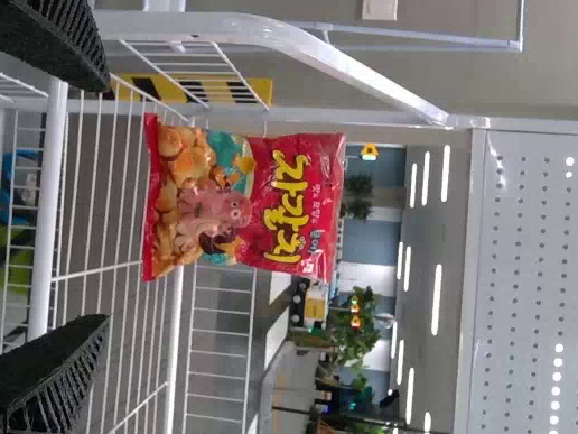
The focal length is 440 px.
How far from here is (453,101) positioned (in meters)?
1.482

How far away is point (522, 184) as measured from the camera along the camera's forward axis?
498 millimetres

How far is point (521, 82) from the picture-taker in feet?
4.745

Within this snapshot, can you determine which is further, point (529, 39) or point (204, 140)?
point (529, 39)

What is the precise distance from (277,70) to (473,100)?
68.8 centimetres

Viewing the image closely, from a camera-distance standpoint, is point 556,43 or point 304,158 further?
point 556,43

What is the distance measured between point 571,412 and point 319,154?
15.76 inches

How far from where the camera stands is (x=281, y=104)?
1585 mm

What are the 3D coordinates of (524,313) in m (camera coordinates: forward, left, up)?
(0.498, -0.265, -0.108)

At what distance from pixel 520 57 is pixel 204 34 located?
1.482 metres

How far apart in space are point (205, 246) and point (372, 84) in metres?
0.236

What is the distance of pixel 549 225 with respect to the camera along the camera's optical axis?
49.4cm

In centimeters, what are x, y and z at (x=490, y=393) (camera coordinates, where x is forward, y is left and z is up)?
(50.3, -22.7, -19.9)

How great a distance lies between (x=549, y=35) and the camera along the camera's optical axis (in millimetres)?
1433

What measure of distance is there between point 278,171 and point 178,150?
10.6 centimetres

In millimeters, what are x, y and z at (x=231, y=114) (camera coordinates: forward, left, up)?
(537, 71, 126)

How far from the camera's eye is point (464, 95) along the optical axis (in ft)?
4.841

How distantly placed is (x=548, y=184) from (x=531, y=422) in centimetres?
26.7

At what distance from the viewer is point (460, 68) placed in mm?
1477

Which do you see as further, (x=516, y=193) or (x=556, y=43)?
(x=556, y=43)

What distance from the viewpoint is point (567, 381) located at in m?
0.493
